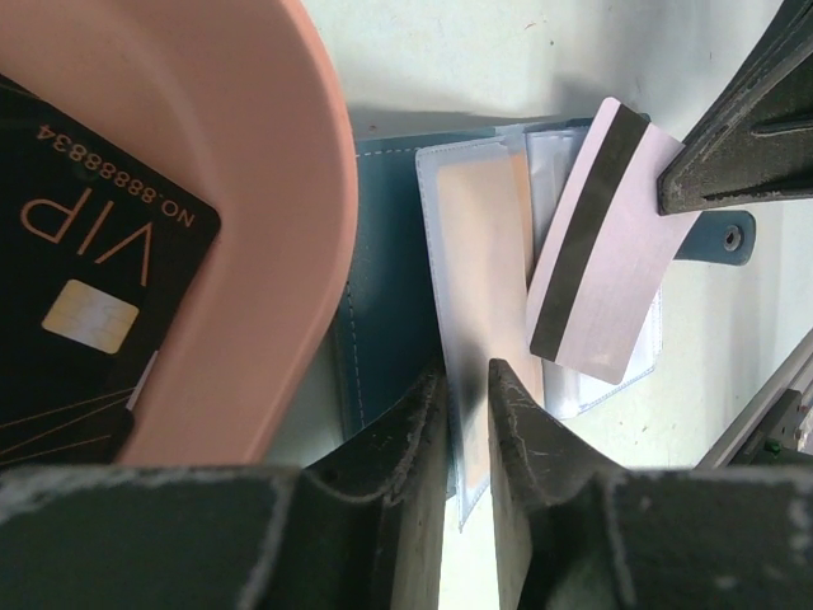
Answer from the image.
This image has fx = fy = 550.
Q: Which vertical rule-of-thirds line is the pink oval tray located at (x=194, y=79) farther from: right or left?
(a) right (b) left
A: (a)
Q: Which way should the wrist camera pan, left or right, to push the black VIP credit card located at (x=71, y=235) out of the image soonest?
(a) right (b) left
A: (a)
